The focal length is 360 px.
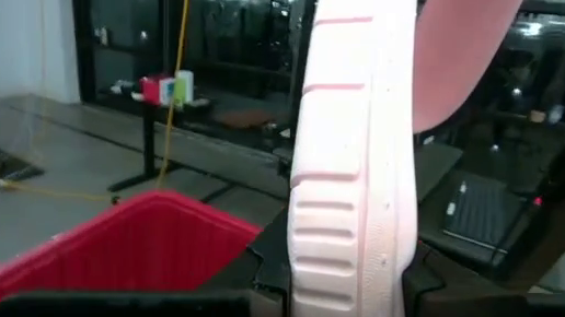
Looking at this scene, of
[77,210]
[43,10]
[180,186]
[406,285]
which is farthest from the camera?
[43,10]

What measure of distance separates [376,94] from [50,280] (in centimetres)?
46.7

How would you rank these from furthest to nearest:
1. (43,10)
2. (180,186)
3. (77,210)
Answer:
(43,10) > (180,186) > (77,210)

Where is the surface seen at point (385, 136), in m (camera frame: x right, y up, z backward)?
(0.022, 0.005, -0.076)

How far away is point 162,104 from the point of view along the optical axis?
7.858 feet

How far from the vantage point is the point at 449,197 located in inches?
43.09

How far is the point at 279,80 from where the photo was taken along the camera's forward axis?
4271 mm

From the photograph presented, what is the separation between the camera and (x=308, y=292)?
2.76 inches

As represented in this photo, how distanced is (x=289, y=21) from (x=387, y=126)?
14.196 ft

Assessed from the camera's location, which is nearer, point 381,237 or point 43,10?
point 381,237

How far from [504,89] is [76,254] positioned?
3.804m

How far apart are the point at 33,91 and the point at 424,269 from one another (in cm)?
567.6

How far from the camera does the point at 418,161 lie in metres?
1.227

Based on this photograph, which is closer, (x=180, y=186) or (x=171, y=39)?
(x=180, y=186)

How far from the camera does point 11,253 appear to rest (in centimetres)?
206.8

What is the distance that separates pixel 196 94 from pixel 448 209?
80.30 inches

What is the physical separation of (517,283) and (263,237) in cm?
56.1

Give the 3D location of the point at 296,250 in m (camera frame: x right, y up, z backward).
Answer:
(0.003, -0.019, -0.071)

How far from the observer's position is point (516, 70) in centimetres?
326.6

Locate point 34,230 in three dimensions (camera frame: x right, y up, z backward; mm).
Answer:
(-1614, -467, -2291)

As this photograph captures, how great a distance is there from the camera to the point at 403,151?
0.076m

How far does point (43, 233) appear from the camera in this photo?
7.443 ft

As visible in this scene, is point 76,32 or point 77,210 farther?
point 76,32
